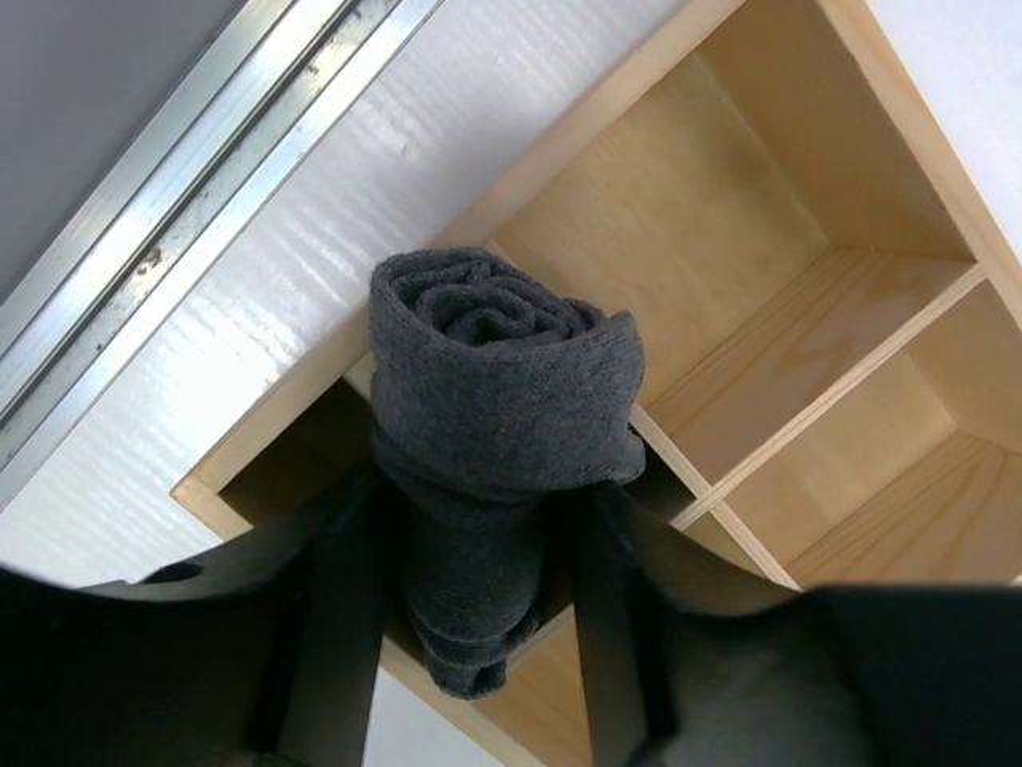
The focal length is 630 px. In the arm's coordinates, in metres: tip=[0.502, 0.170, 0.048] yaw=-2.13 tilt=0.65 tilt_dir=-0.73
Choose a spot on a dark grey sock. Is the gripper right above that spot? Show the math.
Dark grey sock: at (505, 382)
Going straight down, the gripper lands at: (483, 461)
Gap right in the image ≈ 0.001 m
Gap up in the image ≈ 0.029 m
Image right, in the arm's axes = (cos(yaw), sin(yaw)) = (cos(-2.13), sin(-2.13)) = (-0.531, -0.848)
Image up, in the arm's axes = (-sin(yaw), cos(yaw)) = (0.848, -0.531)
Move = gap right × image right + gap up × image up = 0.001 × (-0.531, -0.848) + 0.029 × (0.848, -0.531) = (0.024, -0.016) m
New position = tip + move = (0.502, 0.170) + (0.024, -0.016) = (0.526, 0.154) m
Length of the move = √(0.024² + (-0.016)²) = 0.029 m
Lined up (within 0.02 m)? 0.029 ≥ 0.02, so no
